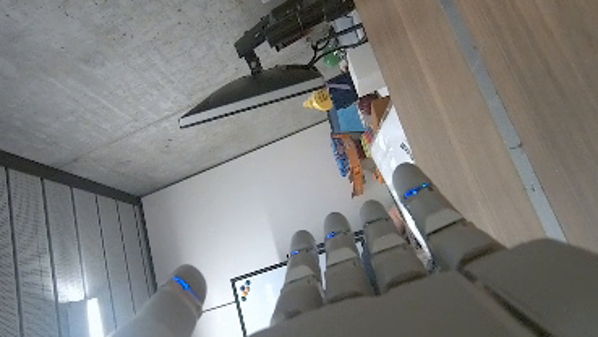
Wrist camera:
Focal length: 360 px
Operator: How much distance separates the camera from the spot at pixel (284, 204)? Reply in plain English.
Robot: Around 2.39 metres.
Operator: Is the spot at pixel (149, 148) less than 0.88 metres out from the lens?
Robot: Nope.
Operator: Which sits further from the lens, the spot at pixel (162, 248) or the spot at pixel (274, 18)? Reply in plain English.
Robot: I think the spot at pixel (162, 248).
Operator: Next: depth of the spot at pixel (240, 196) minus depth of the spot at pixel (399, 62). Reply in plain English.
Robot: About 2.01 metres.
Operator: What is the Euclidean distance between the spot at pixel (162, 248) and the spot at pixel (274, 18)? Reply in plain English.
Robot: 1.98 metres or so.
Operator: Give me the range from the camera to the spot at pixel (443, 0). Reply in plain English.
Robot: I'd say 0.28 metres.
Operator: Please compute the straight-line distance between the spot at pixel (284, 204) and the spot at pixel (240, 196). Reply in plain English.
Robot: About 0.31 metres, straight-line.
